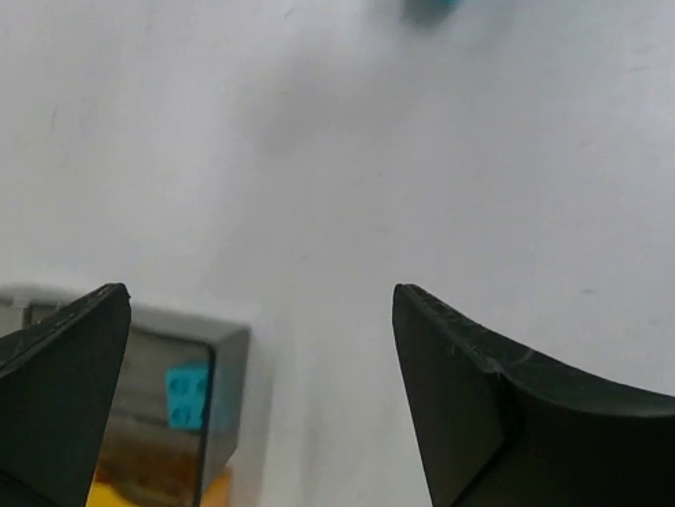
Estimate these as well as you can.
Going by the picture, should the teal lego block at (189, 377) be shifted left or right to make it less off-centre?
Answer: right
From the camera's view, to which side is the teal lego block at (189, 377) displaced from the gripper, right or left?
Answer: left
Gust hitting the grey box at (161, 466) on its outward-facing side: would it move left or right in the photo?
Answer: right
